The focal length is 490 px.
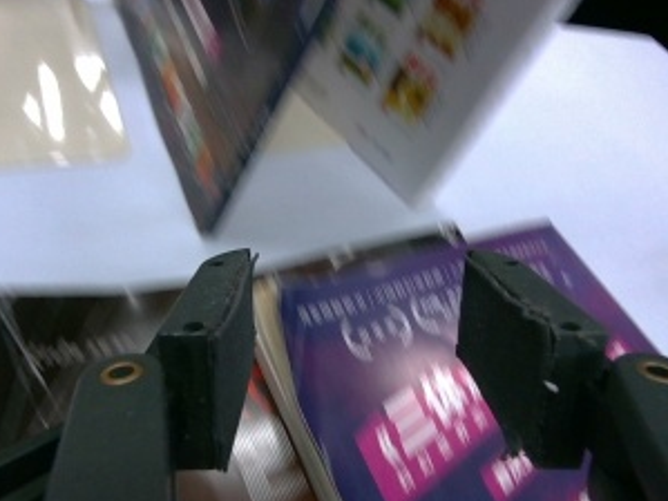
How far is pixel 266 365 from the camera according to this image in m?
0.16

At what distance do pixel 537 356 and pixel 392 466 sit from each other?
0.312ft

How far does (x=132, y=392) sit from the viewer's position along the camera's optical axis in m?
0.06

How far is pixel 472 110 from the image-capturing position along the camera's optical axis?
210 millimetres

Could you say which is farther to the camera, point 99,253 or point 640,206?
point 640,206

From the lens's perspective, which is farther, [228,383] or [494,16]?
[494,16]

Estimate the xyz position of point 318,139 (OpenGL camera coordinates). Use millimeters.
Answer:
(-9, 60, -262)

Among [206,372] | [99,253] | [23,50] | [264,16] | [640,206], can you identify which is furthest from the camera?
[640,206]

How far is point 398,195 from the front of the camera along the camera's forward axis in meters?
0.26

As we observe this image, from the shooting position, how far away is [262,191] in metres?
0.23

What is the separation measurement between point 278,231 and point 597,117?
31.6 cm

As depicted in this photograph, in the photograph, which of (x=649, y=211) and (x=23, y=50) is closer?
(x=23, y=50)

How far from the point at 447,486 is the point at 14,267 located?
0.16 meters

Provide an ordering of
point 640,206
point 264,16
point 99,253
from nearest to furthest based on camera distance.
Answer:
point 264,16 → point 99,253 → point 640,206

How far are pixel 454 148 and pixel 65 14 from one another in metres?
0.22

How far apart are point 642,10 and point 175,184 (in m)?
1.35

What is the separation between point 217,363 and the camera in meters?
0.07

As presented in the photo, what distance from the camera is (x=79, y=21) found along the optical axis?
0.847ft

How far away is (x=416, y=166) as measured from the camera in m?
0.24

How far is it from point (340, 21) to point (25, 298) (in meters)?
0.19

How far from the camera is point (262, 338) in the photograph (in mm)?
161

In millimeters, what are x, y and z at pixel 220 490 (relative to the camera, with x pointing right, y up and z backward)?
(-34, -71, -140)

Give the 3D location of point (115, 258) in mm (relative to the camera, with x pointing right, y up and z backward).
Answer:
(-83, -3, -180)
